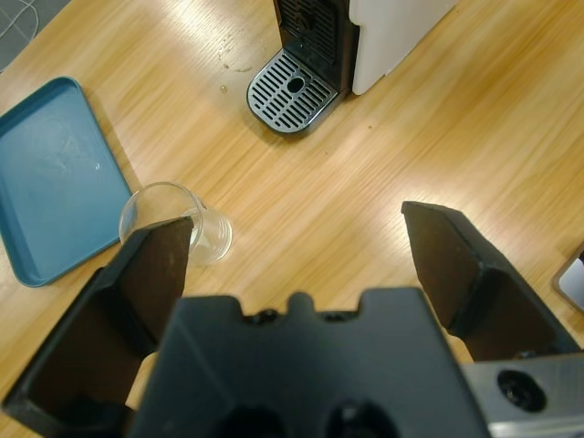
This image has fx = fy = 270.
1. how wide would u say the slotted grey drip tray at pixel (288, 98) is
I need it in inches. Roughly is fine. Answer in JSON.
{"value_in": 3}
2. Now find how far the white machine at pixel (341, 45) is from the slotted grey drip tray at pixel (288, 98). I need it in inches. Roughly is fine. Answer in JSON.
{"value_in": 3}
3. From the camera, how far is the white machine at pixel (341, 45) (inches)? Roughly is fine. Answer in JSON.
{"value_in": 9}
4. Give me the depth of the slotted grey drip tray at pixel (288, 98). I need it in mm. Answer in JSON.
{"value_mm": 290}
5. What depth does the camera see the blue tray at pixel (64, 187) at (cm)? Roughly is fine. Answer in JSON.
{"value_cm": 33}
